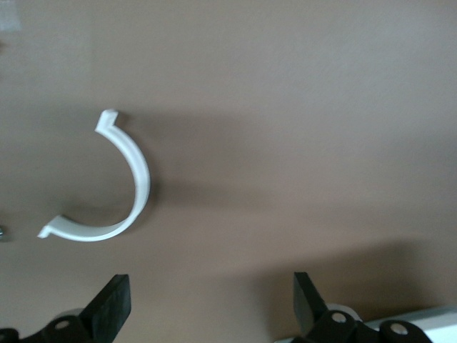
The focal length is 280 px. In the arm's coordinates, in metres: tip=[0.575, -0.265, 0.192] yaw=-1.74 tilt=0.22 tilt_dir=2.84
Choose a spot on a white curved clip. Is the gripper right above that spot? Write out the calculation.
White curved clip: at (141, 183)
Going straight down, the gripper lands at: (226, 176)
Offset right in the picture ≈ -0.104 m
Offset up in the picture ≈ -0.002 m
Picture right, in the arm's axes = (cos(yaw), sin(yaw)) = (cos(-1.74), sin(-1.74)) = (-0.168, -0.986)
Picture up, in the arm's axes = (-sin(yaw), cos(yaw)) = (0.986, -0.168)
Move = offset right · picture right + offset up · picture up = -0.104 · (-0.168, -0.986) + (-0.002) · (0.986, -0.168) = (0.016, 0.103) m
Goal = tip + move = (0.575, -0.265) + (0.016, 0.103) = (0.591, -0.162) m
Length of the move = √(0.016² + 0.103²) = 0.104 m
Lined up (within 0.02 m)? 0.104 ≥ 0.02, so no
